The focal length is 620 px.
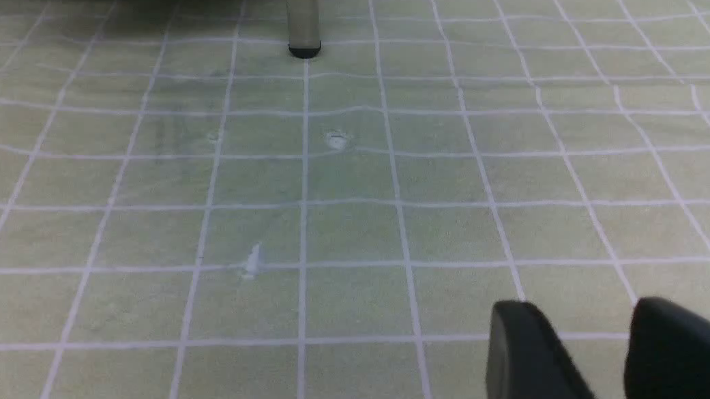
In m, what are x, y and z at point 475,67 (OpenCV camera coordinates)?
(0.078, -0.086, 0.406)

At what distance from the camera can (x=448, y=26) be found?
44.6cm

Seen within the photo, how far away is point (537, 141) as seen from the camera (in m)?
0.350

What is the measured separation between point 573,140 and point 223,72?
0.215 meters

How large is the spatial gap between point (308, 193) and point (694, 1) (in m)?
0.359

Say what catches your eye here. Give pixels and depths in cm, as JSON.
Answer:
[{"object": "shelf leg", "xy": [303, 16], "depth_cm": 39.0}]

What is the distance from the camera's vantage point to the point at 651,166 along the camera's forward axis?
33.7 cm

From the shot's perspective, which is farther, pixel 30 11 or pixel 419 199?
pixel 30 11

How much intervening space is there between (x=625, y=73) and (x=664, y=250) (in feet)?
0.511

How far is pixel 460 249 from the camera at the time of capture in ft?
0.948

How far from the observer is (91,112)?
1.167 feet

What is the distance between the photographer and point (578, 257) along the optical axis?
0.288 metres

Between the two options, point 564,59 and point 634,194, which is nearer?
point 634,194

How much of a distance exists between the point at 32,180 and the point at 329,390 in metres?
0.192

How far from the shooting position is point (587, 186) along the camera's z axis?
0.324m

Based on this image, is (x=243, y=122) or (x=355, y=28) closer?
(x=243, y=122)

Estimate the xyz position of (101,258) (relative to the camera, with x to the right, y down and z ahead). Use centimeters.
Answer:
(-11.5, 2.7, 27.7)

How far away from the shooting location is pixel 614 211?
0.311 meters
